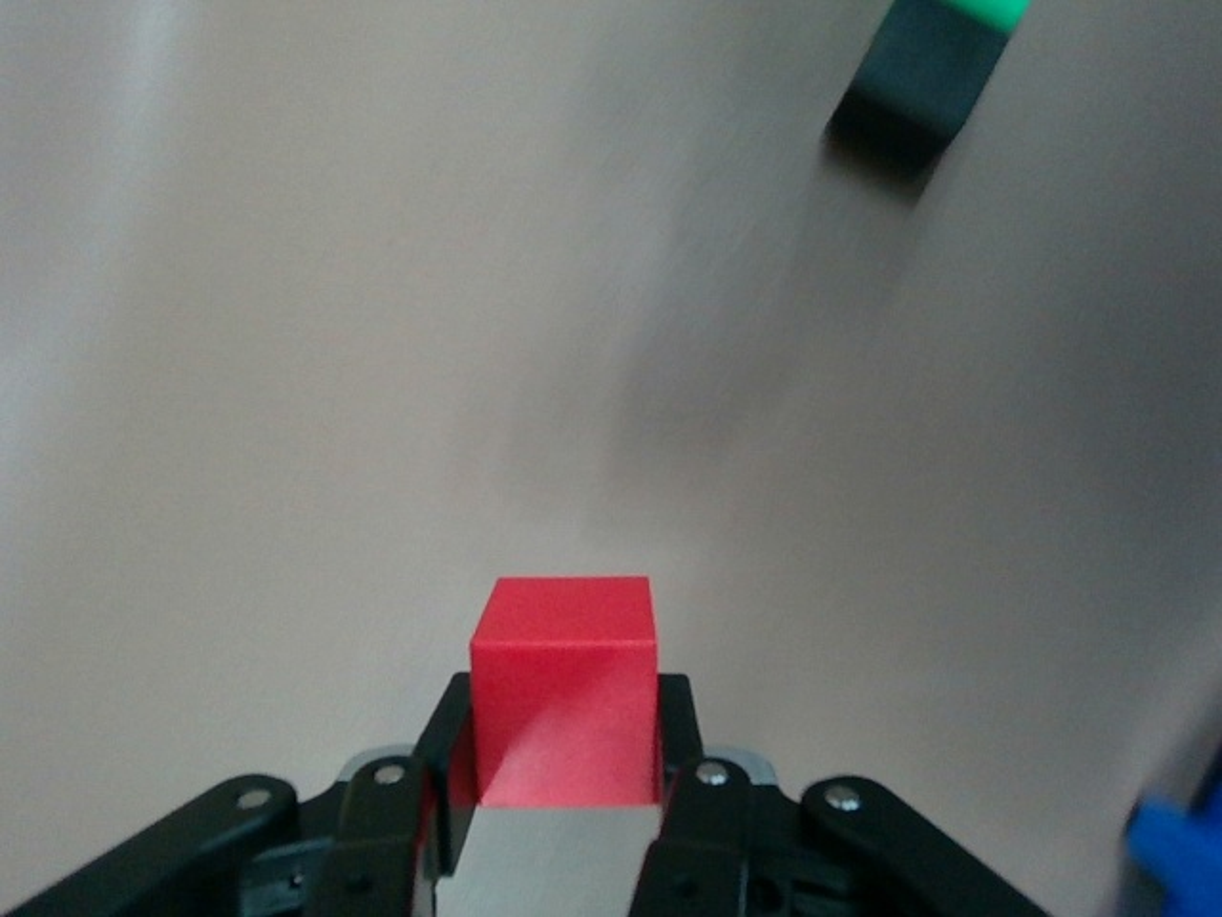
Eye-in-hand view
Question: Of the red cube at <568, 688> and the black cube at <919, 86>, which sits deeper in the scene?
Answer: Probably the black cube.

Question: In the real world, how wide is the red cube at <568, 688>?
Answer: Maybe 3.5 cm.

